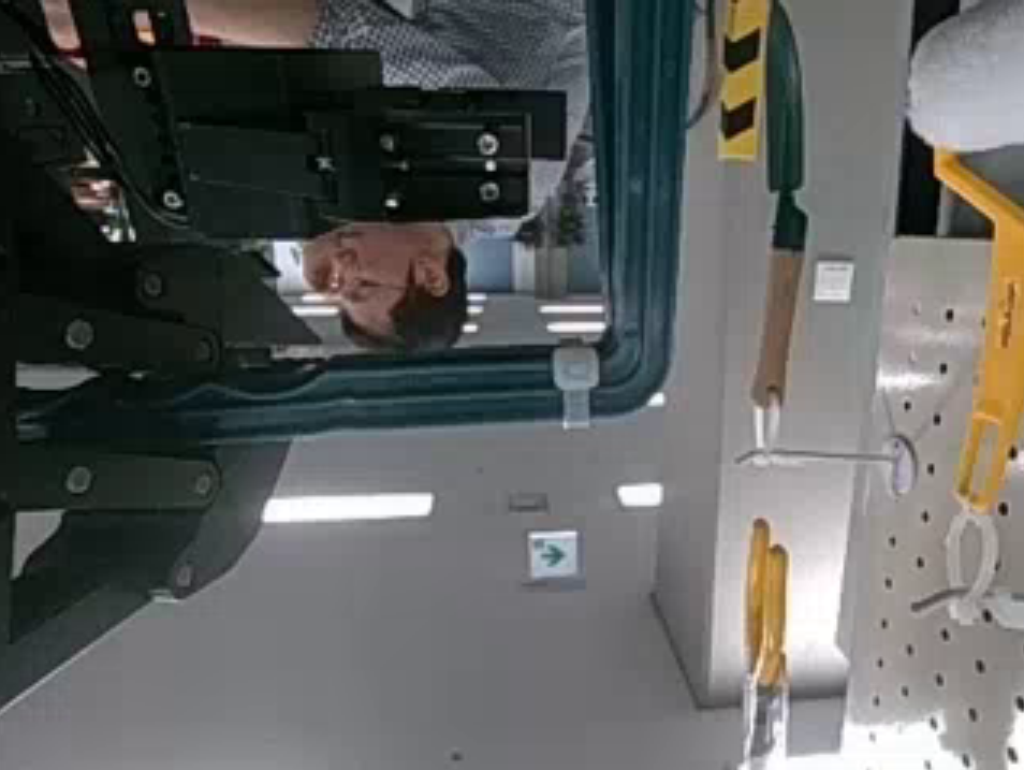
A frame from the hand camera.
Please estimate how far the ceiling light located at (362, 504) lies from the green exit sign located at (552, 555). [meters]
1.088 m

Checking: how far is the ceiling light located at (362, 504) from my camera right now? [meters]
3.582 m

